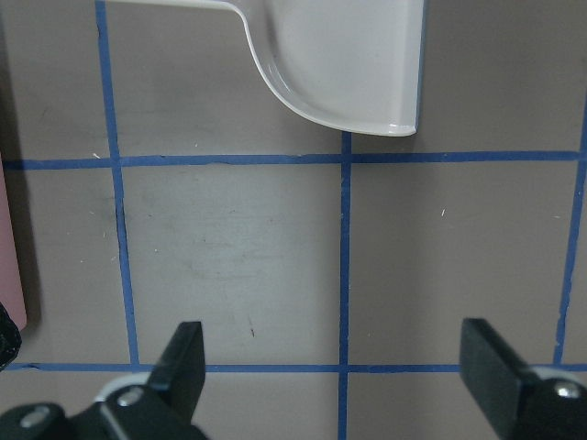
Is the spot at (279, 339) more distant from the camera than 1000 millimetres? No
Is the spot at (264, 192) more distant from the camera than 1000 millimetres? No
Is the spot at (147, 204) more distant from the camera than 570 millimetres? No
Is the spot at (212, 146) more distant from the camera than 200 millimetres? Yes
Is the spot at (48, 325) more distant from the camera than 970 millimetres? No
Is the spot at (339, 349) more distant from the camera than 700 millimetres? No
